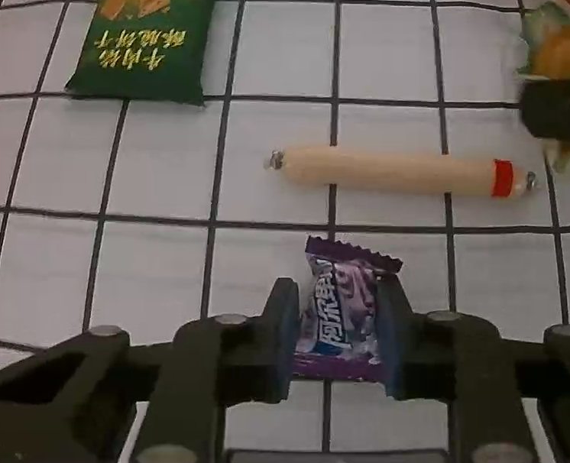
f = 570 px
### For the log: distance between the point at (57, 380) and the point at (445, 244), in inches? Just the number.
5.1

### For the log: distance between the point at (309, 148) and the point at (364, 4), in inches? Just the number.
2.8

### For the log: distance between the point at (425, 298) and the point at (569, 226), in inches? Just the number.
2.2

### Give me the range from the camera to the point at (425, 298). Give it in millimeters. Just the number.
172

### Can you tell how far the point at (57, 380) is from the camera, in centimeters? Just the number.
8.7

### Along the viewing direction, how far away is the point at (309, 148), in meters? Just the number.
0.182

